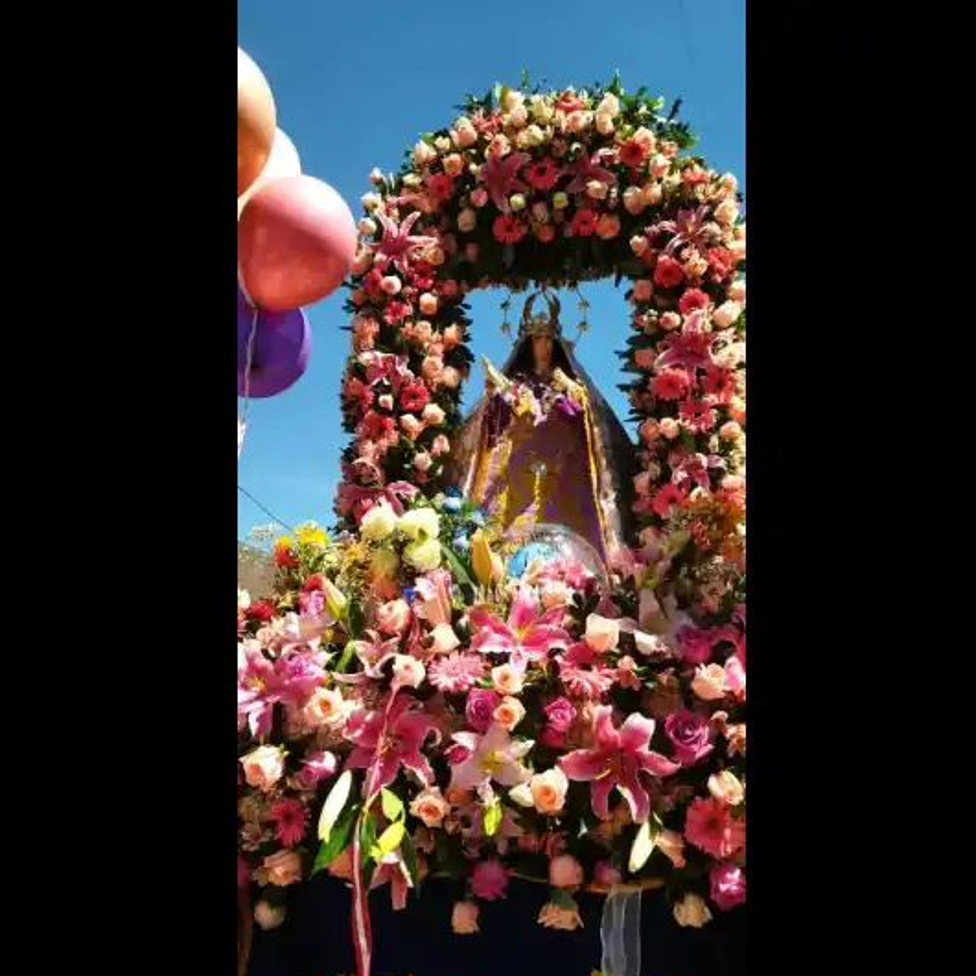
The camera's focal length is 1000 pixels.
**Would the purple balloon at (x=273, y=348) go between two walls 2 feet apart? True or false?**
true

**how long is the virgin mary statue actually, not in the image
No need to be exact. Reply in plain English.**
The estimate for the length of the virgin mary statue is 2 feet.

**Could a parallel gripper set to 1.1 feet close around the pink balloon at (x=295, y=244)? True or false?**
true

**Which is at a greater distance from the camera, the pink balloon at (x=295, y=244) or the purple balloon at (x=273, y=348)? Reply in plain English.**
As for the pink balloon at (x=295, y=244) and the purple balloon at (x=273, y=348), the farther away is the purple balloon.

